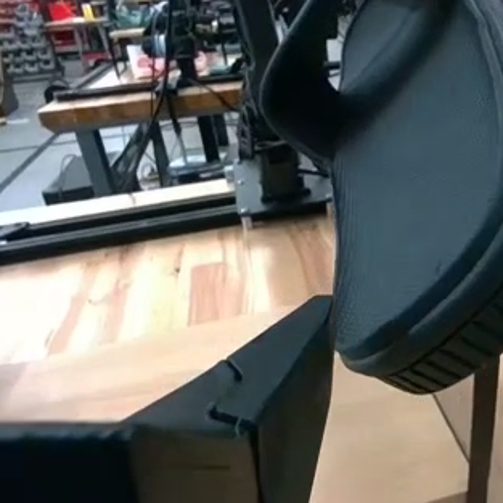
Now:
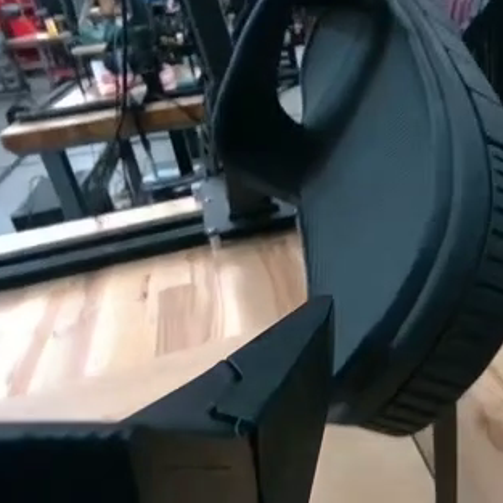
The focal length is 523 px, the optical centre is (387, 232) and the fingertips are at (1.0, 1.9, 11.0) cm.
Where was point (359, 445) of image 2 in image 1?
[387, 416]
